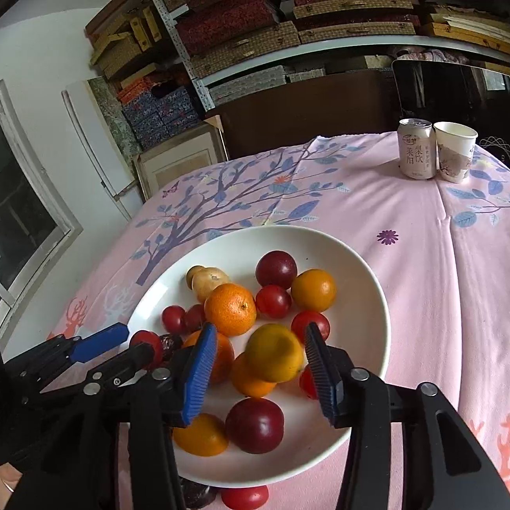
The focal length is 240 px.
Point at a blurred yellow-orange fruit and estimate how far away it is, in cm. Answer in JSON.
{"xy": [274, 353], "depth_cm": 13.8}
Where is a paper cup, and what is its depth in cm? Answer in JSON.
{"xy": [454, 155], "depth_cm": 24.1}
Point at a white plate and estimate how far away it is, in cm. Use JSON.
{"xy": [370, 297], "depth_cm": 17.5}
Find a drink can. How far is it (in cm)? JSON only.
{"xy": [417, 149], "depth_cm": 27.5}
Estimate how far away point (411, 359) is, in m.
0.154
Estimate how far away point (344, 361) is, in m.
0.086
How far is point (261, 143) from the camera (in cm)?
109.4
